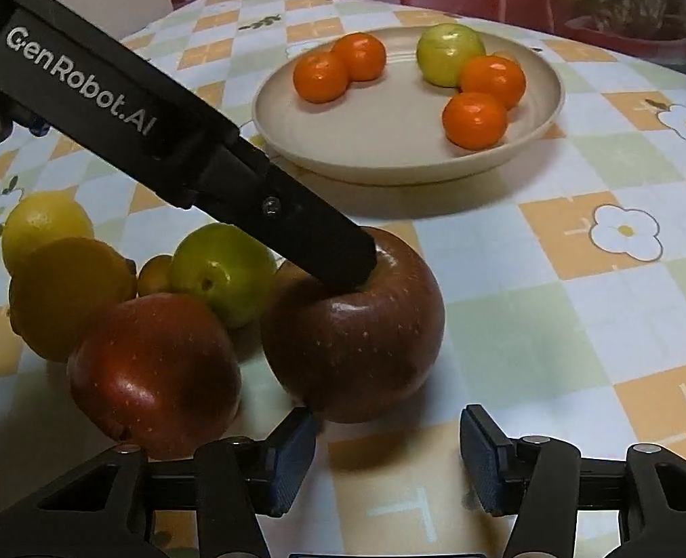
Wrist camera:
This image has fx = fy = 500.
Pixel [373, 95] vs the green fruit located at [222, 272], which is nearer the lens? the green fruit located at [222, 272]
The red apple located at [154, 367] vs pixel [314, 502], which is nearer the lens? the red apple located at [154, 367]
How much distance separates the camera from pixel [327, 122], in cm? Somewhere near 32 cm.
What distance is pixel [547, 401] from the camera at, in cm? The depth is 18 cm.
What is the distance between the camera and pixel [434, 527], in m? Maybe 0.15 m.
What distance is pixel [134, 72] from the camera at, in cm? 8 cm from the camera.
